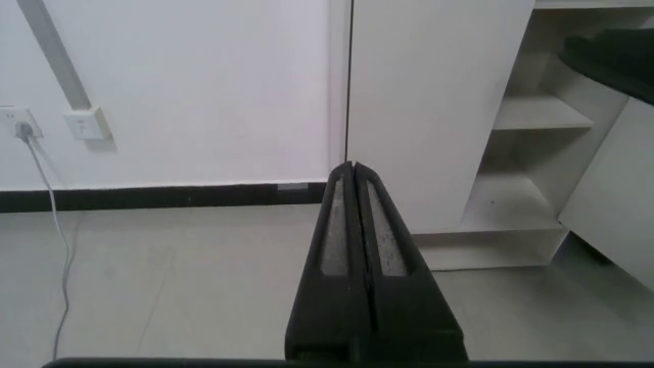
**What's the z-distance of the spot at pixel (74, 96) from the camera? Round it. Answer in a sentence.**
The spot at pixel (74, 96) is at a depth of 58cm.

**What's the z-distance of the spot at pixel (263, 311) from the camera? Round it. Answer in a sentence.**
The spot at pixel (263, 311) is at a depth of 57cm.

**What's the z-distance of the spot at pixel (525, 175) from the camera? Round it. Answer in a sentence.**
The spot at pixel (525, 175) is at a depth of 67cm.

